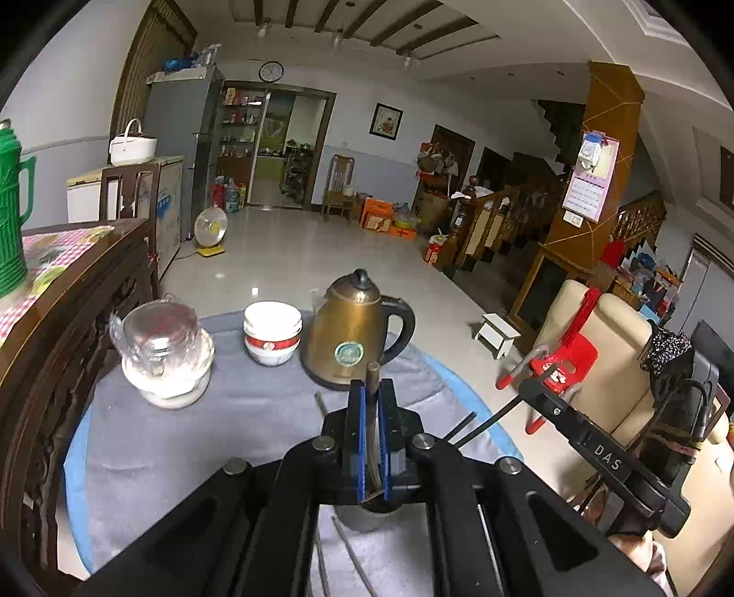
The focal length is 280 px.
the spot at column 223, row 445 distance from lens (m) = 0.385
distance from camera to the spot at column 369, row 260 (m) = 3.055
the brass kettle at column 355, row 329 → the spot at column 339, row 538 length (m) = 0.355
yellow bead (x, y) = not visible
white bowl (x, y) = column 173, row 389
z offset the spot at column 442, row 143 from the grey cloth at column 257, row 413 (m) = 3.859
